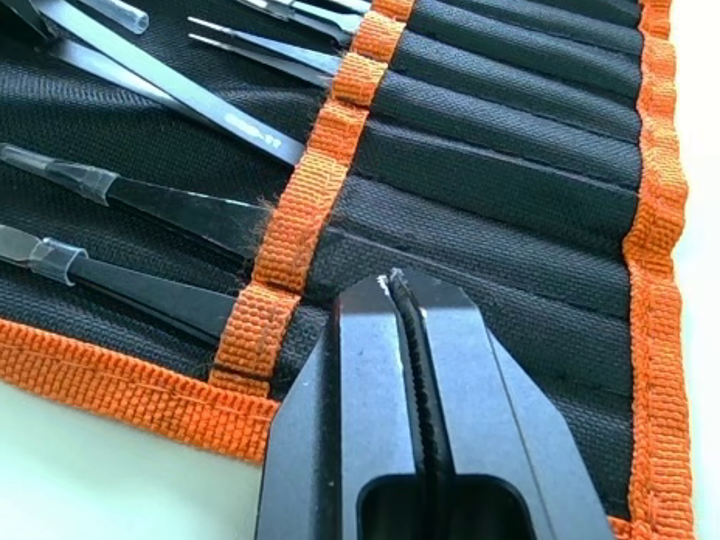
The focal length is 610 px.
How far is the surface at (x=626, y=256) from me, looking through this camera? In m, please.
0.117 m

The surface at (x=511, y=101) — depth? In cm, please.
13.4 cm

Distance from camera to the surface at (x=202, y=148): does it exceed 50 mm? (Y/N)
Y

